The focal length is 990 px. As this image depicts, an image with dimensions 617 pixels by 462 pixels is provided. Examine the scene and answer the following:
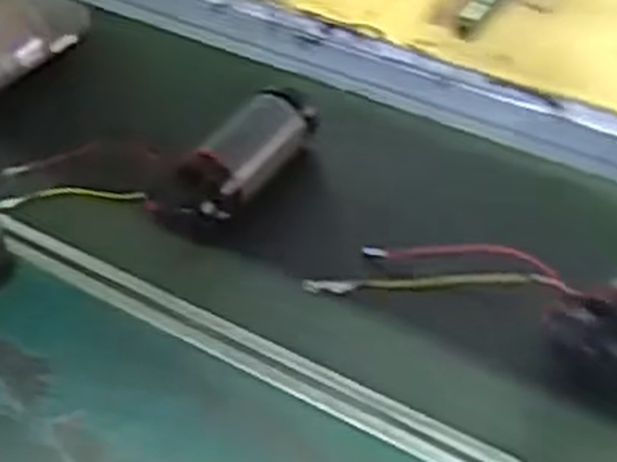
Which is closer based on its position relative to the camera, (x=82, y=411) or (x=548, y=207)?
(x=82, y=411)

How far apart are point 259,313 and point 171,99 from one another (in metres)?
0.416

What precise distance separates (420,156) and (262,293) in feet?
0.750

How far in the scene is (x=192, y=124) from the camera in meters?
1.359

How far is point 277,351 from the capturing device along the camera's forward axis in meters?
1.015

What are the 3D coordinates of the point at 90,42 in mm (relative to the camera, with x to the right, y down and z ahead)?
(-294, -255, 1336)

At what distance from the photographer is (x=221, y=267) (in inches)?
43.56

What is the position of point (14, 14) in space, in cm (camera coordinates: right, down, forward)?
(-37.5, -27.6, 126.3)

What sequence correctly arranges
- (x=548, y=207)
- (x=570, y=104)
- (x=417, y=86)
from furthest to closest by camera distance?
1. (x=548, y=207)
2. (x=417, y=86)
3. (x=570, y=104)

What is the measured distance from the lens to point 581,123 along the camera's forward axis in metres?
0.627

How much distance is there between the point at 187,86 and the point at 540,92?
0.787 metres

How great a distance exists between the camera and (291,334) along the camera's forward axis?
105.0 cm

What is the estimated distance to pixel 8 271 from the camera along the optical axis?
102.3 centimetres

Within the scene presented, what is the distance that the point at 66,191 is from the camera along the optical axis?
1.135 m

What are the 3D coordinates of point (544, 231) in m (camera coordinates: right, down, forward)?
(0.249, 0.001, 1.048)

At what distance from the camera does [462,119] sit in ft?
2.280

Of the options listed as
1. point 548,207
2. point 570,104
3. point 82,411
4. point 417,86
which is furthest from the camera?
point 548,207

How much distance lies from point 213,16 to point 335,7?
0.383 ft

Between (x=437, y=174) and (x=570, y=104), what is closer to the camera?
(x=570, y=104)

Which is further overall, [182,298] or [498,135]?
[182,298]

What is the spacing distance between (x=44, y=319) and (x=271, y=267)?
0.820 feet

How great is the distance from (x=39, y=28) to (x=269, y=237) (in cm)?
43.8

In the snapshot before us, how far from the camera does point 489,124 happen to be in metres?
0.684
